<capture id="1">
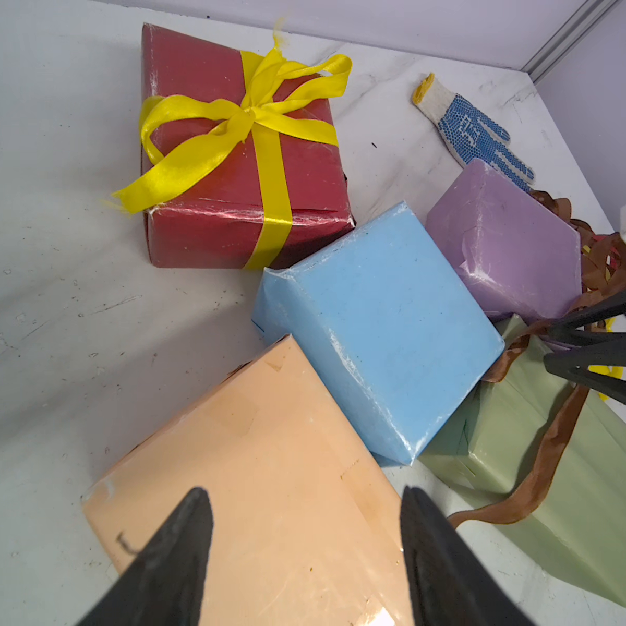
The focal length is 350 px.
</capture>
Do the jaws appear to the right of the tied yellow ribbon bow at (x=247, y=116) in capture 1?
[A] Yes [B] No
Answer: [A]
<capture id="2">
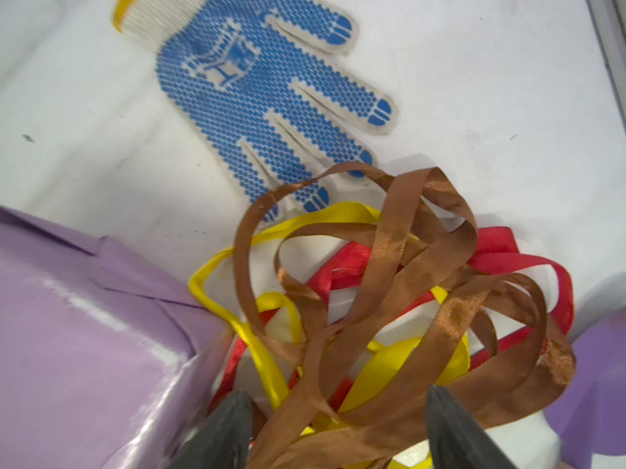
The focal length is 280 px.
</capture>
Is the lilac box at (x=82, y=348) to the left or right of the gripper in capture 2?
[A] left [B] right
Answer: [A]
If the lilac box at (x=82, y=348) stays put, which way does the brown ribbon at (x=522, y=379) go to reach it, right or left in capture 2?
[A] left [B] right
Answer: [A]
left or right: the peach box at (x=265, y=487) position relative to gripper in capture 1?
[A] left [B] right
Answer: [A]
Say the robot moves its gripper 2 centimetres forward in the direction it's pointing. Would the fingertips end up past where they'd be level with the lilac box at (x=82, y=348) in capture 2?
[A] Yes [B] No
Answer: [B]
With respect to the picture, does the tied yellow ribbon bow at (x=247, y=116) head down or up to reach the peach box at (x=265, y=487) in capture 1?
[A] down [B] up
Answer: [A]
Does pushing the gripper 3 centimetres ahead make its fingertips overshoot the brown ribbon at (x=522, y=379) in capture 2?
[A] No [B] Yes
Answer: [A]
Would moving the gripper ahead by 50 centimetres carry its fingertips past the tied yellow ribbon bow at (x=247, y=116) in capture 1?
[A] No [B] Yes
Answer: [B]
